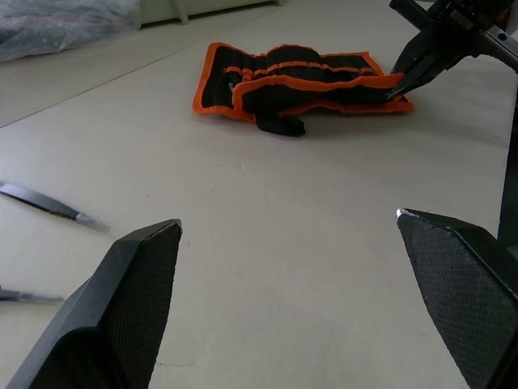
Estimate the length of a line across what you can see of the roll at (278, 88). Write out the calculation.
Real size ≈ 19.7 cm
Edges: (199, 81), (410, 102)
Size in the image = sqrt((410 - 199)^2 + (102 - 81)^2) = 212 px
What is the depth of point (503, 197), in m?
0.208
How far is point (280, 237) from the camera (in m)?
0.178
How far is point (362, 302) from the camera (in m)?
0.150
